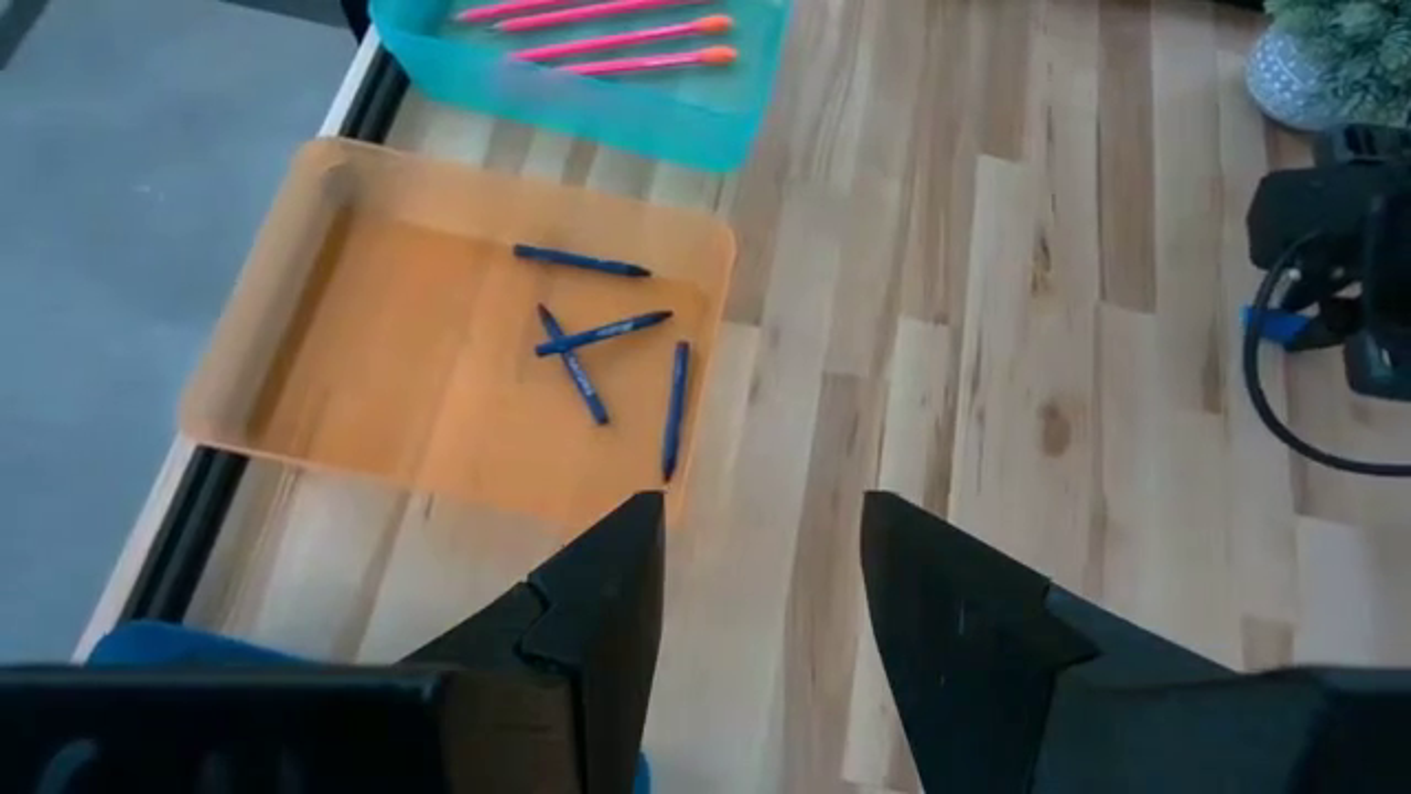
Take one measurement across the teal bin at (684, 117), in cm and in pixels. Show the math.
Real span ≈ 25.0 cm
Edges: (415, 86), (772, 86)
Span in the image = 772 − 415 = 357 px
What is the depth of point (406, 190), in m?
0.44
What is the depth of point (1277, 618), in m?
0.42
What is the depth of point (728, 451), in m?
0.43
